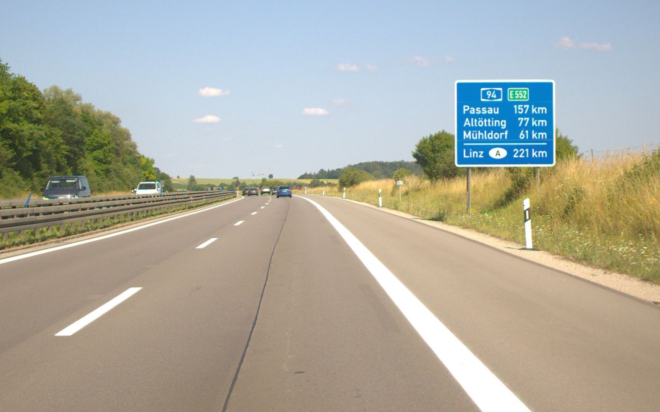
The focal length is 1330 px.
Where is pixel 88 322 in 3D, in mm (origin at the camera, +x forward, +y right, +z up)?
(14170, -2583, -1234)

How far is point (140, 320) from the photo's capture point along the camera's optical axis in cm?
1419

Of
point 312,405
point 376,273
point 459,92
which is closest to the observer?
point 312,405

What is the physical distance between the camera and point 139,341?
40.4 ft

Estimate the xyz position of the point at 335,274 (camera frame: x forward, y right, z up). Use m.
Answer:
(20.50, 0.08, -1.05)

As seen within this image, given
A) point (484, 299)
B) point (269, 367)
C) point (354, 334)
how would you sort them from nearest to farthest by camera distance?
point (269, 367), point (354, 334), point (484, 299)

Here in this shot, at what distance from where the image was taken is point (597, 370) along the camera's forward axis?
10403 millimetres

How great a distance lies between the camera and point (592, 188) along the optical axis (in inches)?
1447

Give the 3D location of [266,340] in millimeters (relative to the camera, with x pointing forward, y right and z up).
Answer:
(12471, -594, -1257)

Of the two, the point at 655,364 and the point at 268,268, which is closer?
the point at 655,364

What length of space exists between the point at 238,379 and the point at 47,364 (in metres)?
1.88

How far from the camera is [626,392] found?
9385mm

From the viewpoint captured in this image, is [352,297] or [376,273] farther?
[376,273]

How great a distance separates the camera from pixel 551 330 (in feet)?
42.7

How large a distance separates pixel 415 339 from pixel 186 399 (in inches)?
145

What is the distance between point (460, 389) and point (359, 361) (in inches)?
60.2

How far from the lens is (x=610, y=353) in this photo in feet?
37.4

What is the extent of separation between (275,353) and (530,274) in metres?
9.00

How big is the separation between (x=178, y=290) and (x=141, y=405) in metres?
9.20

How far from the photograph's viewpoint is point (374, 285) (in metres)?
18.6

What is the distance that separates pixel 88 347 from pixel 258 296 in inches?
200

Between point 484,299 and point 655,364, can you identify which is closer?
point 655,364

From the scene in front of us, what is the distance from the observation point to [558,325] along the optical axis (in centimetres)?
1341
